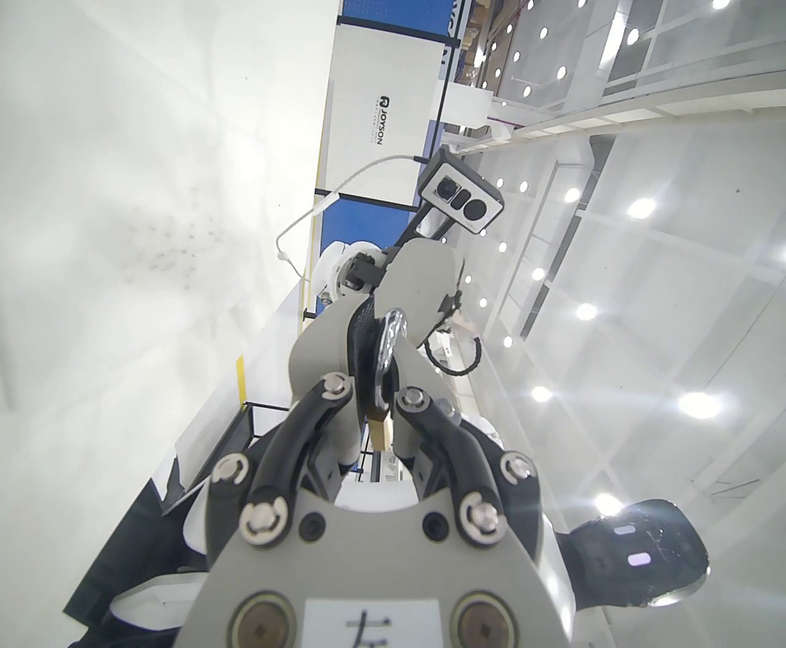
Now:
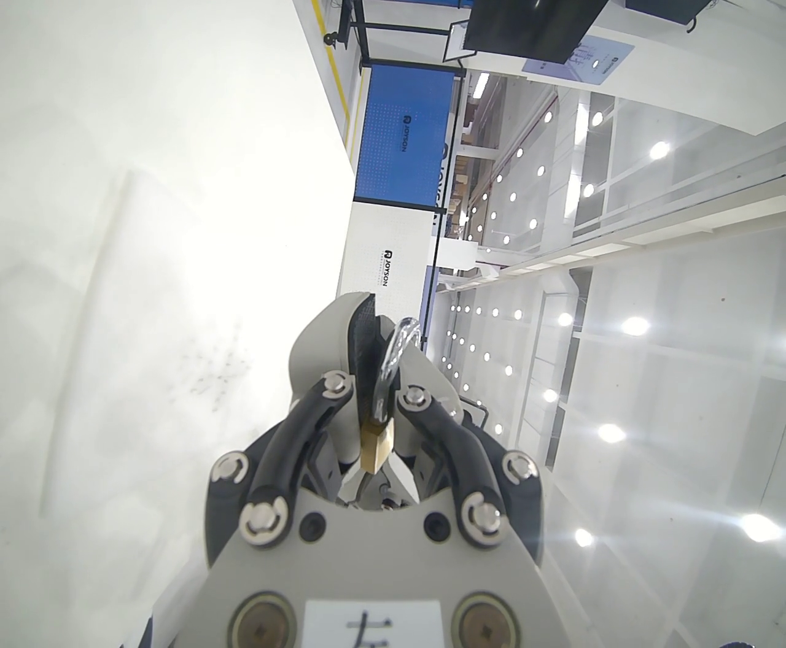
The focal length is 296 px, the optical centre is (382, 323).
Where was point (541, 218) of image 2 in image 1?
[572, 65]
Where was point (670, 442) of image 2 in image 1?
[640, 324]
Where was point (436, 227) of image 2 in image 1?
[445, 68]
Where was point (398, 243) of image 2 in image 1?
[397, 87]
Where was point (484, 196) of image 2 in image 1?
[508, 28]
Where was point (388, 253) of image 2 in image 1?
[384, 100]
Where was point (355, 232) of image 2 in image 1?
[343, 67]
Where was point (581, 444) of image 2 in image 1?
[556, 319]
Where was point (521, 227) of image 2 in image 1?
[546, 76]
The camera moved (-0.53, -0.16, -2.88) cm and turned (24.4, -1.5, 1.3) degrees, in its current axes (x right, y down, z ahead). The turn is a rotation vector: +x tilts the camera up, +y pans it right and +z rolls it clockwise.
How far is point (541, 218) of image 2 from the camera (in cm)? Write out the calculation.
In image 1: (572, 65)
Lens distortion: too large to triangulate
Depth by eye ~ 512.7 cm
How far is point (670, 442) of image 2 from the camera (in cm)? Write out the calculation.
In image 1: (640, 324)
Lens distortion: too large to triangulate
Depth by eye ~ 316.9 cm
